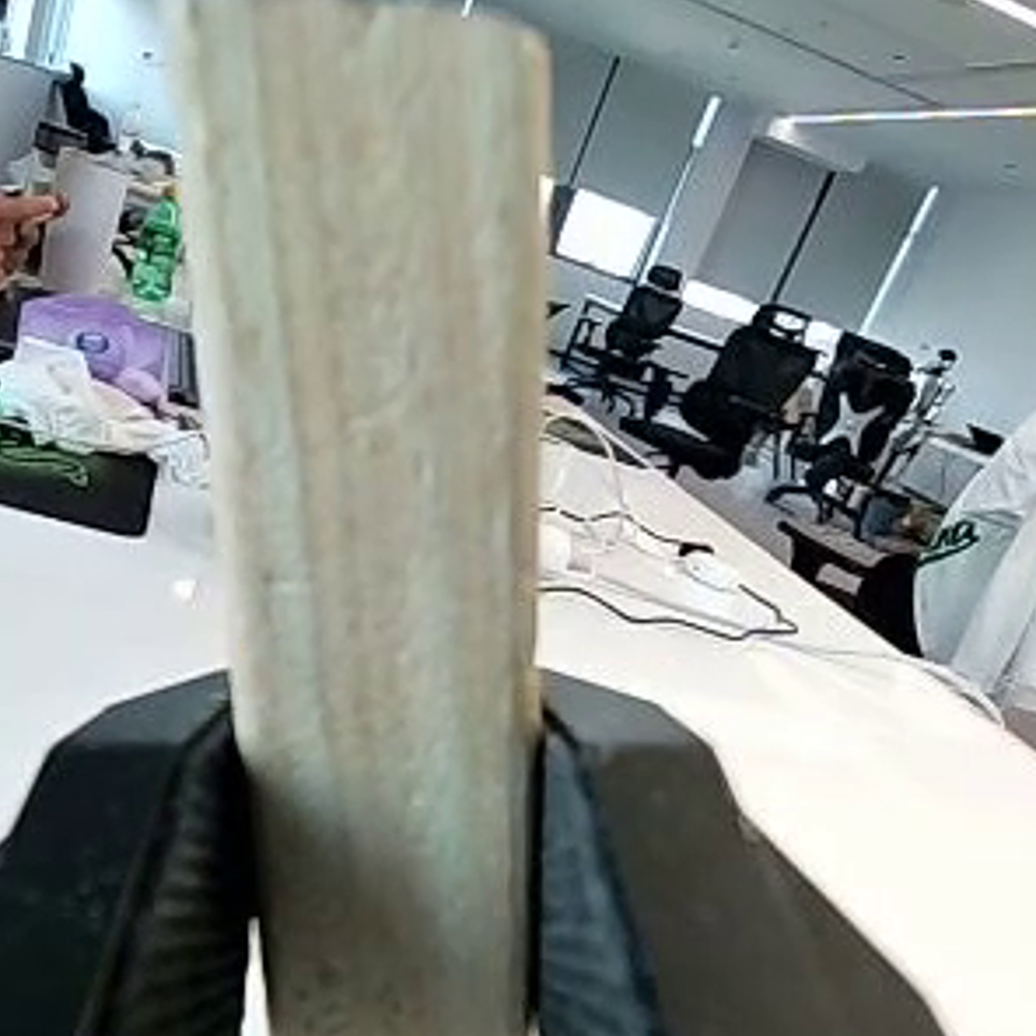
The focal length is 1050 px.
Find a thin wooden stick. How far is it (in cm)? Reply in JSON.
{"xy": [369, 134], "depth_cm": 6.9}
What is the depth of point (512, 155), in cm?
6.9
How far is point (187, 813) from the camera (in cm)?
7.3
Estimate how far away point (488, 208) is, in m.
0.070
